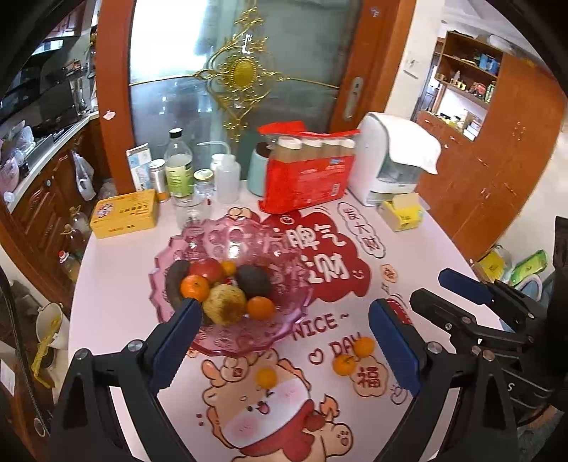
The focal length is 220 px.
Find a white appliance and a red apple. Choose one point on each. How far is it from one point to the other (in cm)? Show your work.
White appliance: at (395, 150), depth ≈ 48.5 cm
Red apple: at (209, 268), depth ≈ 35.4 cm
Offset across the image ≈ 50.7 cm
Depth offset = 48.5 - 35.4 = 13.1 cm
Total distance = √(offset across the image² + depth offset²) = √(50.7² + 13.1²) = 52.4 cm
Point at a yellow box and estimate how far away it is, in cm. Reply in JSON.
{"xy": [133, 212], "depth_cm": 42.6}
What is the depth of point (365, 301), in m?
0.43
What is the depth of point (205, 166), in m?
0.59
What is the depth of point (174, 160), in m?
0.45
